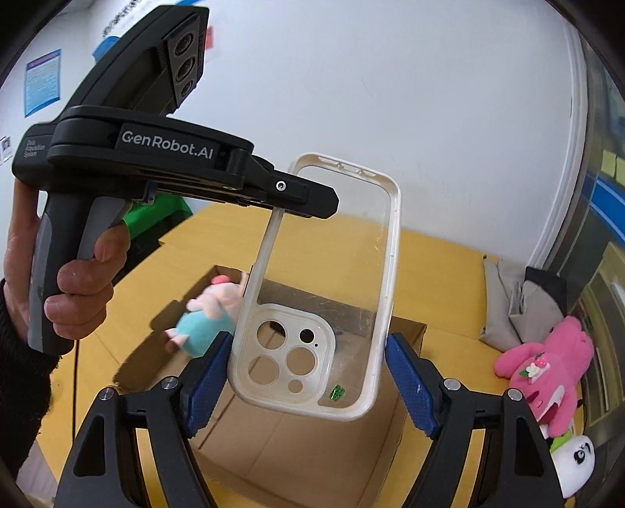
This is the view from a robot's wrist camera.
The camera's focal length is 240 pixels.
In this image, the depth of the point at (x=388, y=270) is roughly 5 in.
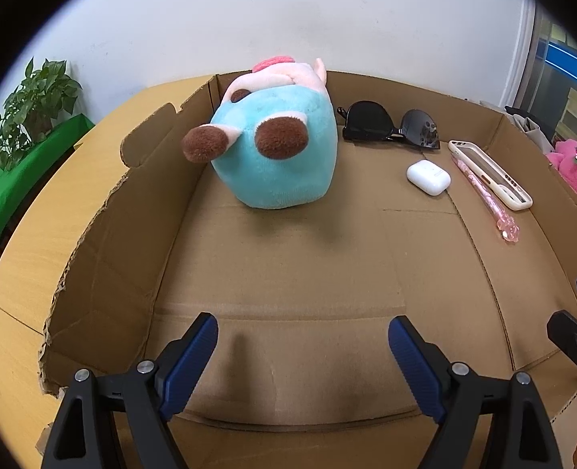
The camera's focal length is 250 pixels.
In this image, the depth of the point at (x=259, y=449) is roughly 4 in.
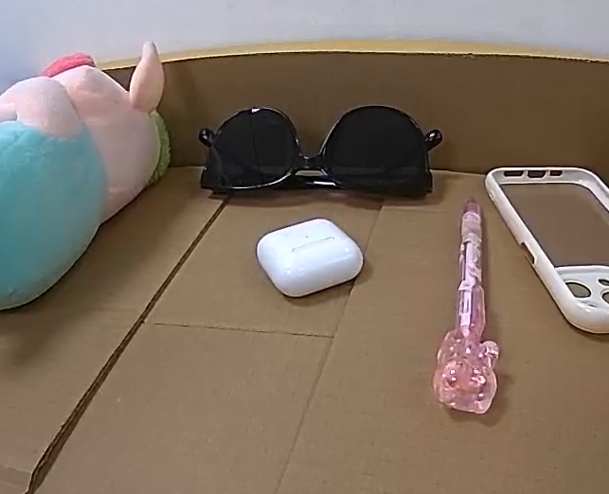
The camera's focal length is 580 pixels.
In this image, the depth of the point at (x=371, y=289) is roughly 10 in.
